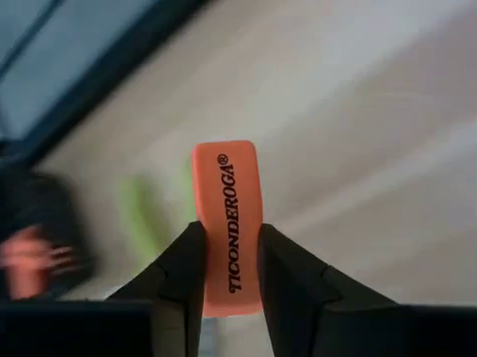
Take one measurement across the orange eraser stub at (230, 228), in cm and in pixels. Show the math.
Actual size ≈ 5.5 cm
Edge pixels: (223, 142), (237, 314)
Size in pixels = √((237 − 223)² + (314 − 142)²) = 173 px
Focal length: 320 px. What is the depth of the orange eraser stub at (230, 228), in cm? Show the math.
Distance = focal length × actual size ÷ size in pixels = 320 × 5.5 ÷ 173 = 10.2 cm
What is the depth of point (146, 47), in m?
0.230
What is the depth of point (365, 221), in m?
0.170
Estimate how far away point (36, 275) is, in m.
0.239
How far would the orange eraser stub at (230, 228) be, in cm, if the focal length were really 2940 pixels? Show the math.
Distance = focal length × actual size ÷ size in pixels = 2940 × 5.5 ÷ 173 = 93.5 cm
